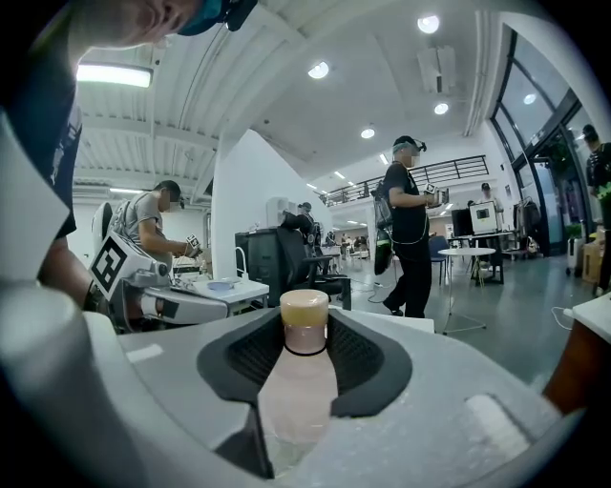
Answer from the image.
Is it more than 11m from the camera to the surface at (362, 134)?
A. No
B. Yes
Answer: A.
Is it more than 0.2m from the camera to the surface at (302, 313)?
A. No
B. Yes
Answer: A.
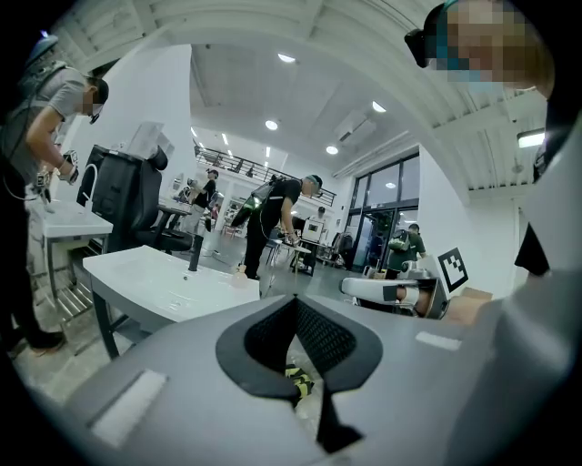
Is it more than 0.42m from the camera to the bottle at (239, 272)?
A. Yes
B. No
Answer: A.
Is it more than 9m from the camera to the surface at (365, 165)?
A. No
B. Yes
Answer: A.
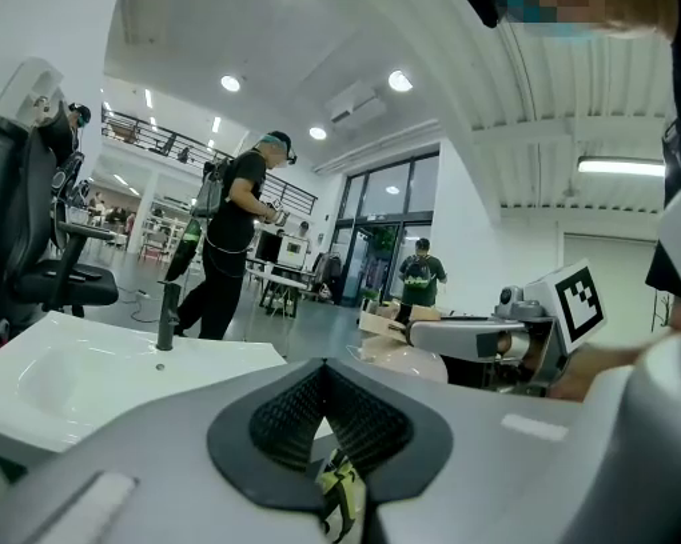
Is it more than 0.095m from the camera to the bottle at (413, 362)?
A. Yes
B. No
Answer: A.
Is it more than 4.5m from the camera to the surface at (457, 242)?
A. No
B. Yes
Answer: A.
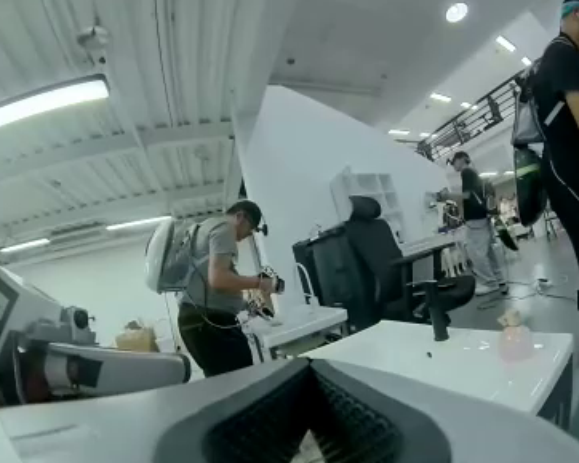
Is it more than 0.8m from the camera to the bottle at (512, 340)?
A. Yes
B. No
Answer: B.
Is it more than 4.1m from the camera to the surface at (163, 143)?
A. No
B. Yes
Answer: A.
